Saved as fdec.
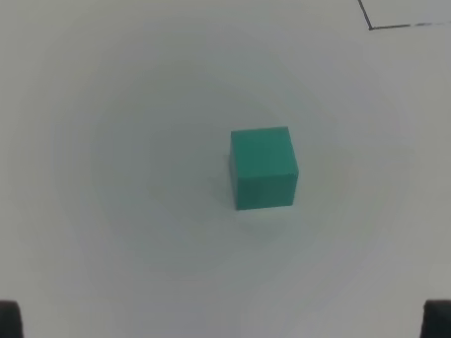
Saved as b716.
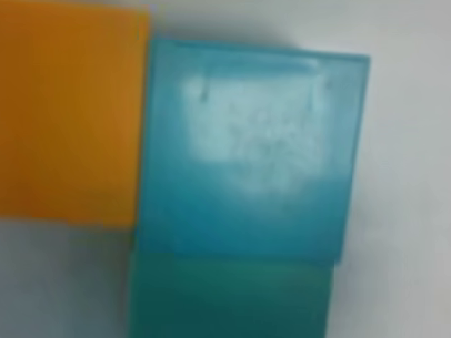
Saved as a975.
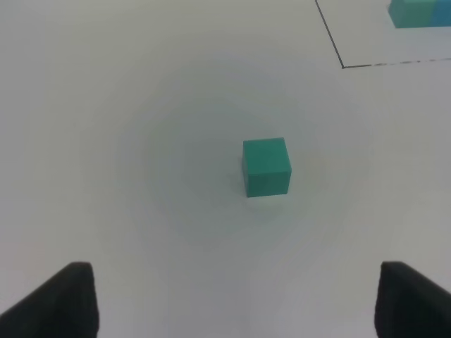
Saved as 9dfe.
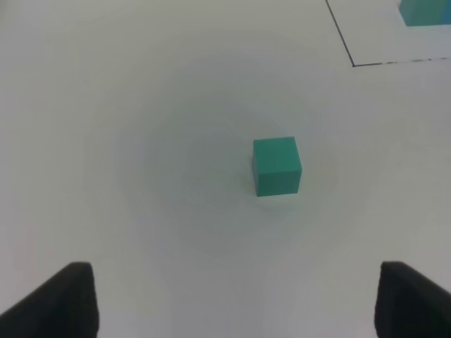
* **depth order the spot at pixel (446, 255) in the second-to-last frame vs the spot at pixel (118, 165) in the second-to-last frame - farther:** the spot at pixel (118, 165) in the second-to-last frame
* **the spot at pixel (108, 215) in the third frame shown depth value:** 413 mm
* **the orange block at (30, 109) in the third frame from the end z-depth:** 115 mm
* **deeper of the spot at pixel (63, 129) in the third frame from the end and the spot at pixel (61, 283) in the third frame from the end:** the spot at pixel (61, 283) in the third frame from the end
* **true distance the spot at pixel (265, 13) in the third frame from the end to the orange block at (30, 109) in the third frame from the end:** 78 mm
